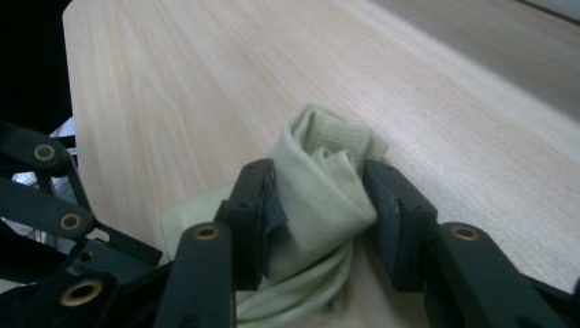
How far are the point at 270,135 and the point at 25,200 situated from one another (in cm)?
9.4

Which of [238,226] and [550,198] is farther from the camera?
[550,198]

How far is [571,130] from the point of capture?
98 mm

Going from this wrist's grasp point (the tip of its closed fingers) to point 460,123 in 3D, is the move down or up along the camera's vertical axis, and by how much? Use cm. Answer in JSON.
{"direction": "up", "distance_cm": 2.2}

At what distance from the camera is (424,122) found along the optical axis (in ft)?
0.389

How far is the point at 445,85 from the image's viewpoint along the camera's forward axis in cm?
12.2

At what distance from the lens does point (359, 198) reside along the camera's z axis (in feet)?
0.262

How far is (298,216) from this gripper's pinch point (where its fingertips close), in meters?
0.034

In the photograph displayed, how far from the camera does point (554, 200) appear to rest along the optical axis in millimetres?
92

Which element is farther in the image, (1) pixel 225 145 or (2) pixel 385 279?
(1) pixel 225 145

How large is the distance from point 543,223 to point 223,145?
5.23 inches

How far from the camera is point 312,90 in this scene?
0.148 metres

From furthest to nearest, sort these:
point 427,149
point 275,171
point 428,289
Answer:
1. point 427,149
2. point 275,171
3. point 428,289

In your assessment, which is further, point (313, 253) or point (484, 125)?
point (484, 125)

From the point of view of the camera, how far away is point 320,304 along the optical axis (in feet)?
0.280

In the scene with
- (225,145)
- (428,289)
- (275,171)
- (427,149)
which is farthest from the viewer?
(225,145)

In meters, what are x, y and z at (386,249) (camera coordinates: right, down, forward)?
(0.025, 0.022, 0.075)

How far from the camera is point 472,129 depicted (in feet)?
0.361

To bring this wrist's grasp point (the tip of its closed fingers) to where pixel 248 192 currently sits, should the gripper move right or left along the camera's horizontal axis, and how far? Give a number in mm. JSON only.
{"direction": "left", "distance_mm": 19}

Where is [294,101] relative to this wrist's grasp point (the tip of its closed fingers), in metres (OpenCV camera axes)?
(-0.006, -0.038, 0.037)

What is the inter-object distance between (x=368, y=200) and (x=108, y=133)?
190 millimetres

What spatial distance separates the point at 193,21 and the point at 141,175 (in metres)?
0.124

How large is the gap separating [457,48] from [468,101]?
0.028m

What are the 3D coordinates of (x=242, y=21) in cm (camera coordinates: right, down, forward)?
(-3.1, -9.4, 19.5)

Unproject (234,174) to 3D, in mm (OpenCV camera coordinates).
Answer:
(-27, 5, 145)

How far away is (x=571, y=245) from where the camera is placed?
86 millimetres

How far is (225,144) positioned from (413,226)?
110 millimetres
